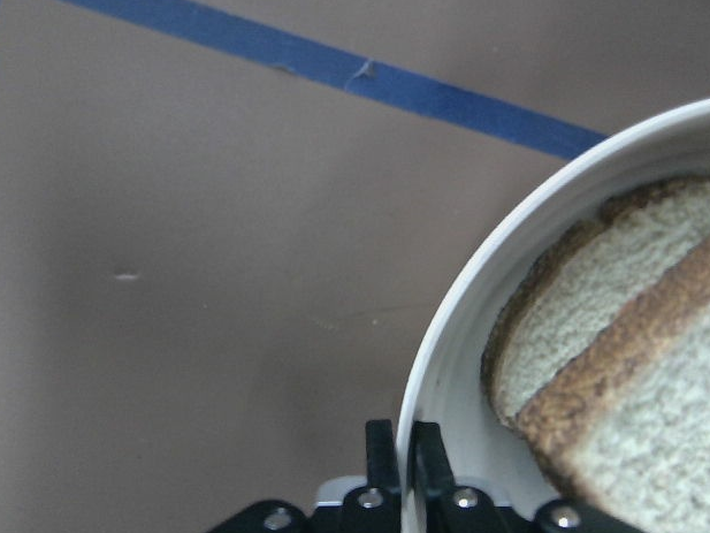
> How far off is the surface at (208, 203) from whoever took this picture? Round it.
The surface at (208, 203) sits about 0.15m away.
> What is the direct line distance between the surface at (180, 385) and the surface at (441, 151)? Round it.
Best guess: 0.11m.
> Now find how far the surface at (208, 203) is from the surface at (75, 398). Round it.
~0.08m
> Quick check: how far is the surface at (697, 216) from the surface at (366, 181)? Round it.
About 0.09m apart.
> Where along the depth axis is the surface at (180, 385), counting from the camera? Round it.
I'd estimate 0.17m.
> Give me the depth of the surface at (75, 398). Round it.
Approximately 0.17m.
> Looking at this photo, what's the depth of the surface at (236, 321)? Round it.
That's 0.16m.
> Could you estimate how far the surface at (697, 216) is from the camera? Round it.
Somewhere near 0.15m.
